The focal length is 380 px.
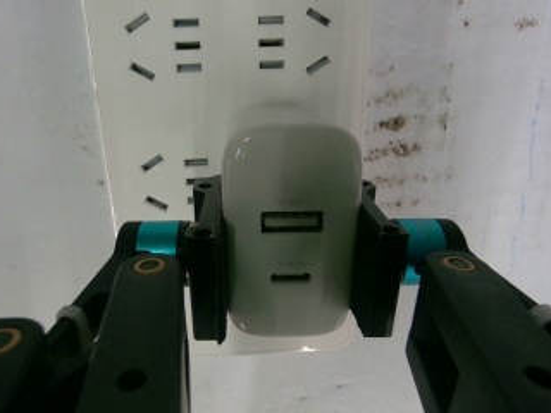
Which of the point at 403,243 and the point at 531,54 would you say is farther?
the point at 531,54

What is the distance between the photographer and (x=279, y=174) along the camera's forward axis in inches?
3.45

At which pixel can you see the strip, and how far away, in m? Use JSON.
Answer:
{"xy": [224, 95], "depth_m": 0.116}

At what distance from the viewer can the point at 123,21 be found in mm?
107

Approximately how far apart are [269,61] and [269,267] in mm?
64

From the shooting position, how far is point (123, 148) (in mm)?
117

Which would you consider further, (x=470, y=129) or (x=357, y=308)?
(x=470, y=129)

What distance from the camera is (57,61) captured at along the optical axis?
0.434 feet

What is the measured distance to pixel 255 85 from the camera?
11.7cm

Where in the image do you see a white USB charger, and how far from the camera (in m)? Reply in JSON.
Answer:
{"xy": [291, 253], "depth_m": 0.093}

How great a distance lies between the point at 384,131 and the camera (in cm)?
15.5

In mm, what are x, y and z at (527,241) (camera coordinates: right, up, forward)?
(114, -16, 179)

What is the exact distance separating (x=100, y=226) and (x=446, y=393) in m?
0.136

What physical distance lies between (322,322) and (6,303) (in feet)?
0.477

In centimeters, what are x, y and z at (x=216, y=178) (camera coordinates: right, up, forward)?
(-2.0, 1.0, 12.4)

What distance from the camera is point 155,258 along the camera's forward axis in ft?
0.245

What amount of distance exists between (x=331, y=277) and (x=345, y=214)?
0.017 m

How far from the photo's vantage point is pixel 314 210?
0.091 m
